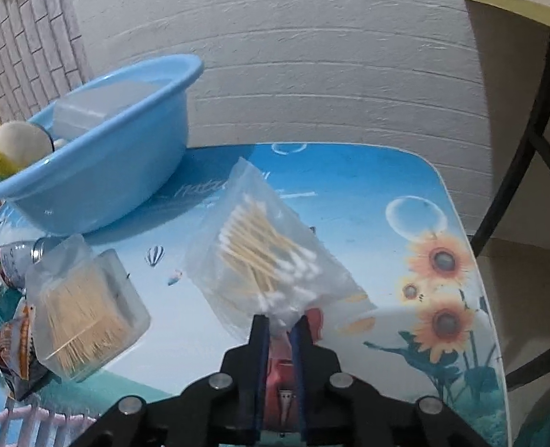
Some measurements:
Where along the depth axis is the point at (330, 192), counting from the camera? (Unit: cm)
22.7 centimeters
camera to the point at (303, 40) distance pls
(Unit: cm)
50.4 centimeters
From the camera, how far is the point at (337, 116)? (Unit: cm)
61.4 centimeters
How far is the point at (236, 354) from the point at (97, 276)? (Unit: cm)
13.9 centimeters
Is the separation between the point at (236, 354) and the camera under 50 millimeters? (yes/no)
no
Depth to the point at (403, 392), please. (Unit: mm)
117 millimeters
